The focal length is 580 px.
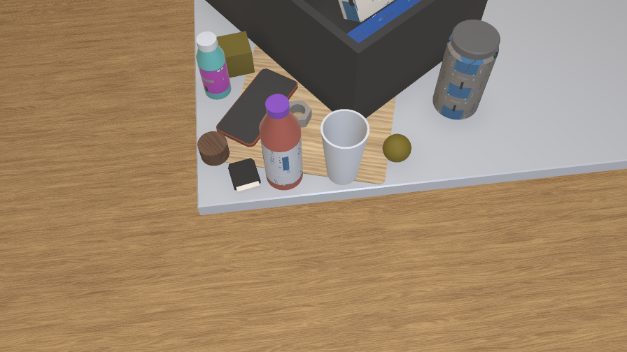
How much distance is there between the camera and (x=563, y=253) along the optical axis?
1723 millimetres

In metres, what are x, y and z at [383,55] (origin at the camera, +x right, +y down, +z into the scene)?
(0.100, -0.171, 0.818)

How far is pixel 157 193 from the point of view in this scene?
6.044ft

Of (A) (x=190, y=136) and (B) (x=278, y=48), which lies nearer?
(B) (x=278, y=48)

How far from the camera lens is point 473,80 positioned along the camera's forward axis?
2.724ft

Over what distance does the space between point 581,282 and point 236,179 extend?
125.1 cm

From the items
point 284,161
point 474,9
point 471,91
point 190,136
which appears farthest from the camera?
point 190,136

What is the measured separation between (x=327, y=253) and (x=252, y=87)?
883 millimetres

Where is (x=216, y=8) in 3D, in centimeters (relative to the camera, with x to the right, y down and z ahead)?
(-17.5, -30.4, 104.3)

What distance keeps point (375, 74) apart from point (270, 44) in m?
0.212

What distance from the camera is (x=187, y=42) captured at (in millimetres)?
2178

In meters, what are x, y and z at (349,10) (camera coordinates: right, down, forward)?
(0.062, -0.288, 1.000)

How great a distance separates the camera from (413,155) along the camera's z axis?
2.901 ft

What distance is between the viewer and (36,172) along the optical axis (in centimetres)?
188.7

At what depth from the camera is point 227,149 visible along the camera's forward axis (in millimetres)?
867

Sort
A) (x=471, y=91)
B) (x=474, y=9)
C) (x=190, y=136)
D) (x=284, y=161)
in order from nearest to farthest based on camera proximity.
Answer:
(x=284, y=161), (x=471, y=91), (x=474, y=9), (x=190, y=136)

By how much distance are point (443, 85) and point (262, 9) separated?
0.305 meters

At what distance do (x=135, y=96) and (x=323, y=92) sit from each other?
131.6 cm

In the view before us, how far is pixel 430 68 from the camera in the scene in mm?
964

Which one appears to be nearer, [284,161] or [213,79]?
[284,161]

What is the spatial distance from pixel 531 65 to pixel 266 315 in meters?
1.012

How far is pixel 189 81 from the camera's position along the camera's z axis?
208.1cm
